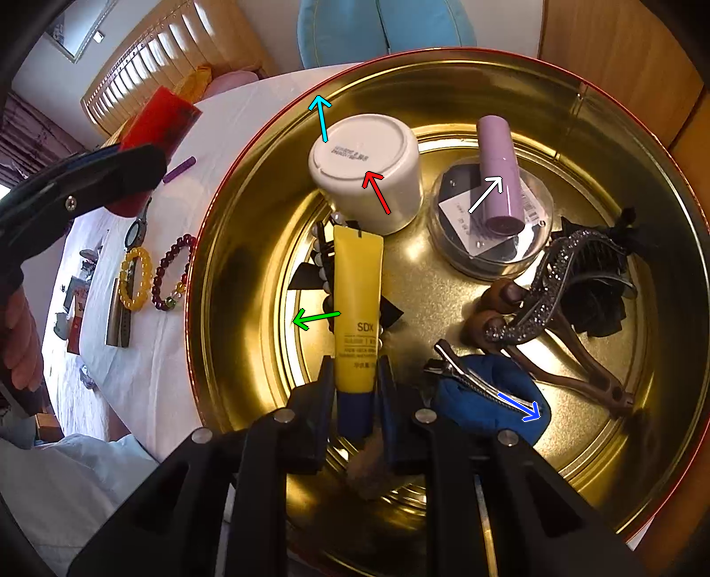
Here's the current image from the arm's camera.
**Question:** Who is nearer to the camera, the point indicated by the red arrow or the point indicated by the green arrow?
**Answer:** point indicated by the red arrow

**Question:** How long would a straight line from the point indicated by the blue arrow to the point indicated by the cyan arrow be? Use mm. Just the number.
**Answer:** 192

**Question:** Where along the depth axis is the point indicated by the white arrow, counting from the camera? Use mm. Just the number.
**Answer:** 119

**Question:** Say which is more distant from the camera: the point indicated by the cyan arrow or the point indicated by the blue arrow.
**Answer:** point indicated by the cyan arrow

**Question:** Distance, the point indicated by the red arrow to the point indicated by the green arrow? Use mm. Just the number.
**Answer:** 102

